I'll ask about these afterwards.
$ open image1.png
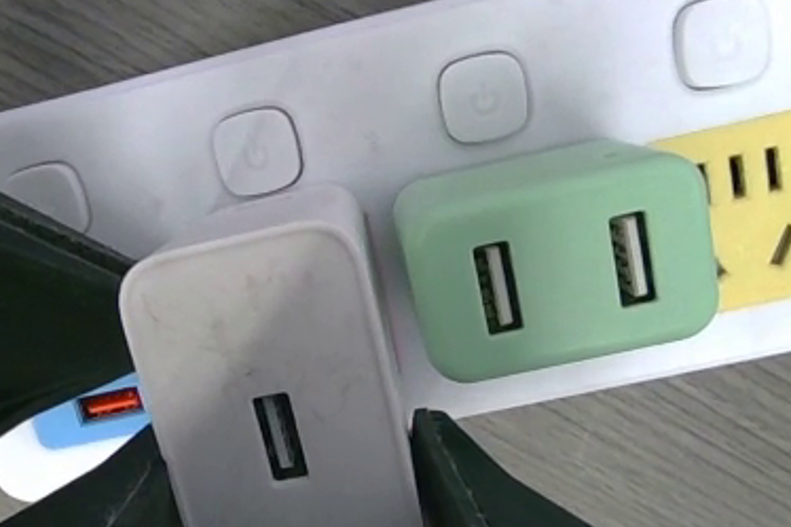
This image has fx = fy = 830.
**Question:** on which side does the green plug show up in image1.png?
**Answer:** Right.

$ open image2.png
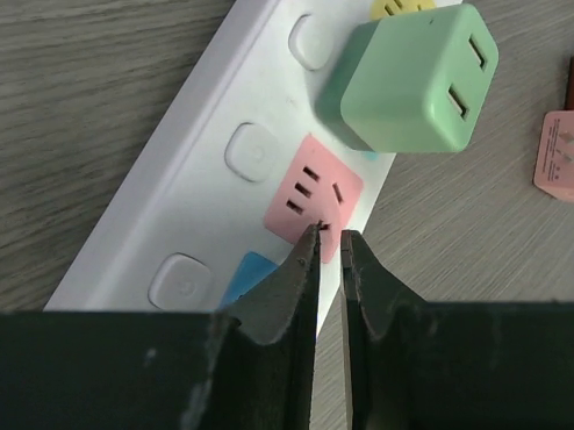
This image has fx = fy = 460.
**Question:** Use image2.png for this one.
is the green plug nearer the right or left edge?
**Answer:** Right.

